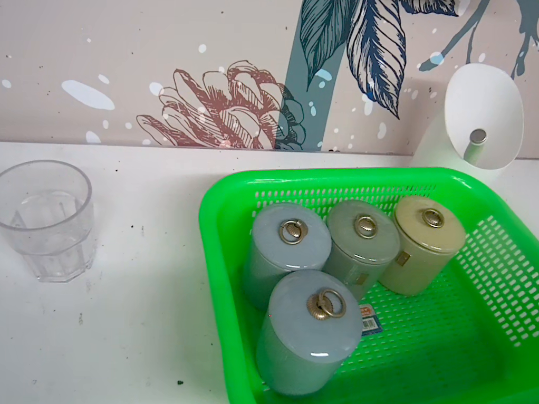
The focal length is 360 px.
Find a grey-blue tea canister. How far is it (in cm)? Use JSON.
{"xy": [313, 328], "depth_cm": 26.3}
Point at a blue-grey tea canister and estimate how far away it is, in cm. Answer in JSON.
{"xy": [362, 229], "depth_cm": 35.6}
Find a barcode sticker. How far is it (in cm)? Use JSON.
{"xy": [372, 326], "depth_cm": 40.2}
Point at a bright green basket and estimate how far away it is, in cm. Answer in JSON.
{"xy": [488, 350], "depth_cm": 41.3}
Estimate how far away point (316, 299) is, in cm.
27.4
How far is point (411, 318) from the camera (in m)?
0.419
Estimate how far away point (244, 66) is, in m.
0.497
